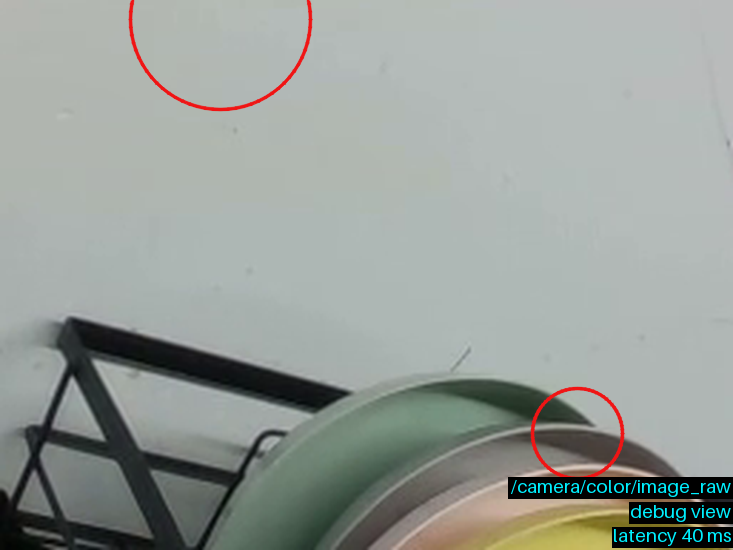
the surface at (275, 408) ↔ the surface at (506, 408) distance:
139 millimetres
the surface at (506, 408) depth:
702 millimetres
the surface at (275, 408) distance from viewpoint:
799 millimetres
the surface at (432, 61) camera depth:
747 millimetres
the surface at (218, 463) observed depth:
800 millimetres
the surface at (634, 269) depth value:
832 millimetres
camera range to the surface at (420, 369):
811 millimetres
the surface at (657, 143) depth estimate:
808 millimetres
